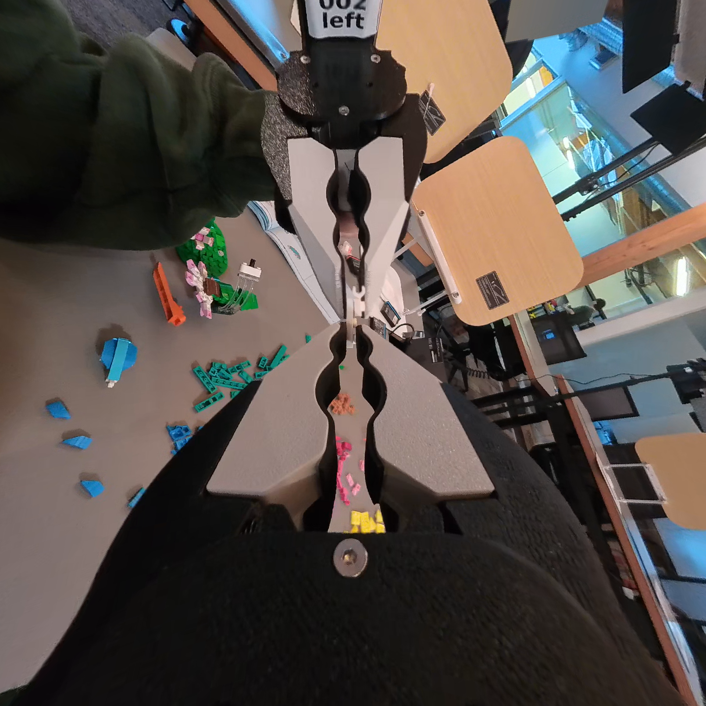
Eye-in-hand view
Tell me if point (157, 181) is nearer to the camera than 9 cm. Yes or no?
no
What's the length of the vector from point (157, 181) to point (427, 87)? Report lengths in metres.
0.624 m
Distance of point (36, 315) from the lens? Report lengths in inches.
9.5 in
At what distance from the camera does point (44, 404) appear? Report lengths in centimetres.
22.7 cm
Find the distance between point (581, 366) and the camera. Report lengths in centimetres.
349.8 cm
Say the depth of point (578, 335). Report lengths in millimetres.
3550 mm
